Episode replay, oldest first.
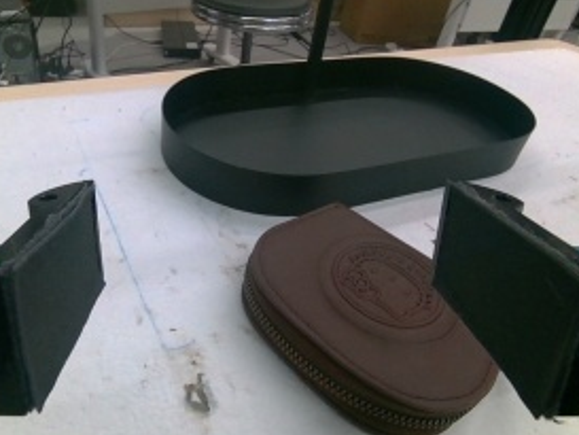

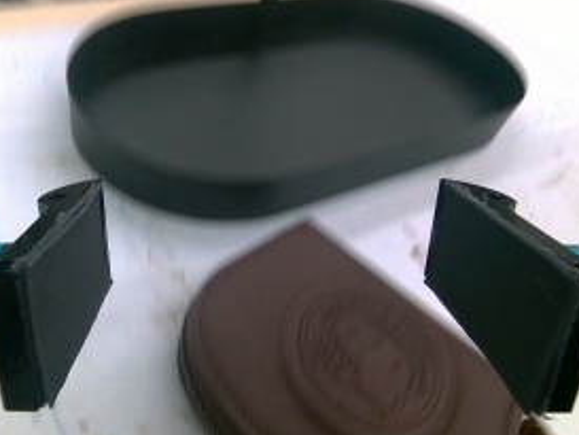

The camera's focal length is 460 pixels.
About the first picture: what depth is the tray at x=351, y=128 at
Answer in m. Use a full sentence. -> The picture puts the tray at x=351, y=128 at a depth of 0.380 metres.
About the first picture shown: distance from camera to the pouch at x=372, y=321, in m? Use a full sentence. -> The pouch at x=372, y=321 lies at roughly 0.190 metres from the camera.
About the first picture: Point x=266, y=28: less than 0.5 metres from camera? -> No
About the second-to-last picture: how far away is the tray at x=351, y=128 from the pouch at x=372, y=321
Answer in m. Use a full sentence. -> A straight line from the pouch at x=372, y=321 to the tray at x=351, y=128 would be 0.222 metres long.
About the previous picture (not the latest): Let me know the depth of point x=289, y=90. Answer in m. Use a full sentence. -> Looking through the camera, point x=289, y=90 is about 0.397 metres away.
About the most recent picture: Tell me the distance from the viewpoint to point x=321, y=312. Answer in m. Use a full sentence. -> The depth of point x=321, y=312 is 0.162 metres.
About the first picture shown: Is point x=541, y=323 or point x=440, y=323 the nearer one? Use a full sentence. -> Checking point x=541, y=323 against point x=440, y=323, the one with less depth is point x=541, y=323.
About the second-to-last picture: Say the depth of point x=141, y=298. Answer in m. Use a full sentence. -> Measured from the camera, point x=141, y=298 is 0.211 metres away.
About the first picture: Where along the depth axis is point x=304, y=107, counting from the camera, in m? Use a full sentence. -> Along the camera's viewing axis, point x=304, y=107 is 0.395 metres out.
